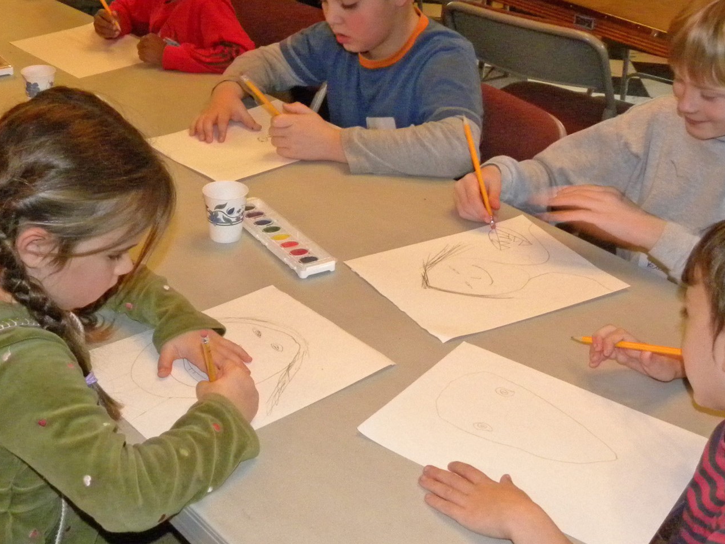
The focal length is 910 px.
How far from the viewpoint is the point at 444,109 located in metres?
1.81

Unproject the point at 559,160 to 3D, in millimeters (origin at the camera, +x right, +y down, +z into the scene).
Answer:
(356, -204, 1721)

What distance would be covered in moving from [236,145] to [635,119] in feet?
2.42

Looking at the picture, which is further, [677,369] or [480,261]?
[480,261]

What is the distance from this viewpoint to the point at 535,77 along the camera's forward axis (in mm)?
2731

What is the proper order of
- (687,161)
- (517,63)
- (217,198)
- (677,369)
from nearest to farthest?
(677,369), (217,198), (687,161), (517,63)

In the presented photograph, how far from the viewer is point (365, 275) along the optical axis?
1338 millimetres

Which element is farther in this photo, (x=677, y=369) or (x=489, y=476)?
(x=677, y=369)

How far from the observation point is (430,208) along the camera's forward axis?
158 cm

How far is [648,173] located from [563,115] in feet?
3.83

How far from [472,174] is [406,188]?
0.13 m

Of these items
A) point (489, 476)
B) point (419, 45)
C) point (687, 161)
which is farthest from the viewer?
point (419, 45)

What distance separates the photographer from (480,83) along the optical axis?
1.93m

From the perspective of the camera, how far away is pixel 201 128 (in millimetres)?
1811

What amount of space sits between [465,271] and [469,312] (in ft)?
0.40

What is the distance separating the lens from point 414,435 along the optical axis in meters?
1.02

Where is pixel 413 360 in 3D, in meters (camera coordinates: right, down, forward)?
(0.06, 0.11, 1.16)

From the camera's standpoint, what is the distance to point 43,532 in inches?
41.1

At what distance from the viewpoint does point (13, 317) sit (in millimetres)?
895

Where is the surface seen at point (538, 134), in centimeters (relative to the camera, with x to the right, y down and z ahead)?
(34, -27, 182)

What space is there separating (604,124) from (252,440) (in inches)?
42.0

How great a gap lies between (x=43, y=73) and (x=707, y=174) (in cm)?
132

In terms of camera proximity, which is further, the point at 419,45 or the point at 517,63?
the point at 517,63
